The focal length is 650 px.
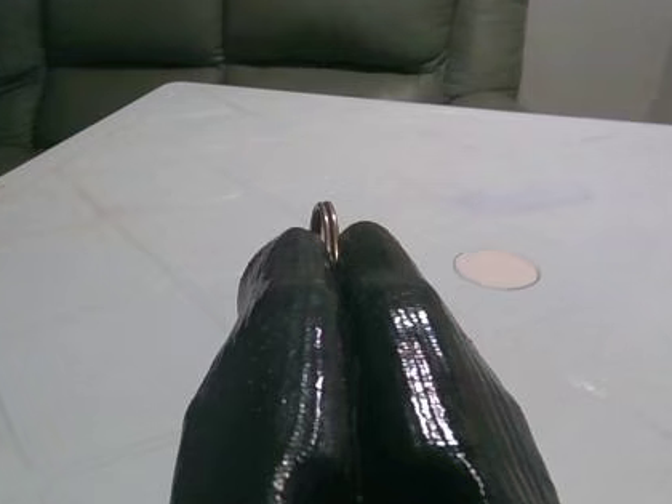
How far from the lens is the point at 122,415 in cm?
27.7

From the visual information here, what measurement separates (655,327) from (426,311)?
0.332 m

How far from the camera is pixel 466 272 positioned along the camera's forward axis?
406 mm

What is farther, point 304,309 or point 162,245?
point 162,245

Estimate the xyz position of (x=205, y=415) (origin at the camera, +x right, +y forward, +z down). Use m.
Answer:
(-0.013, 0.063, 0.016)

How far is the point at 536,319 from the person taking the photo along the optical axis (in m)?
0.363

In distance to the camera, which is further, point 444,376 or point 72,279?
point 72,279

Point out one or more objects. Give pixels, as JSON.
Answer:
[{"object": "small key ring", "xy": [322, 220]}]

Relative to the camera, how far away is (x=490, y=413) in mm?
65

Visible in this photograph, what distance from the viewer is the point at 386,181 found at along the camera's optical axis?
1.768 ft

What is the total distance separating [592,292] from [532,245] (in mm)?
60

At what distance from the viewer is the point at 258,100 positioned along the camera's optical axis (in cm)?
83.1

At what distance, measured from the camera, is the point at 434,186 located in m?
0.532

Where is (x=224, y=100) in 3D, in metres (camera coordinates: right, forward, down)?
(-0.144, 0.822, -0.196)

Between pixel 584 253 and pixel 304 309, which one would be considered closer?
pixel 304 309

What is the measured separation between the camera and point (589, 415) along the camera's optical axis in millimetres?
296

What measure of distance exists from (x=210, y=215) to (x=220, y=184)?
57 millimetres
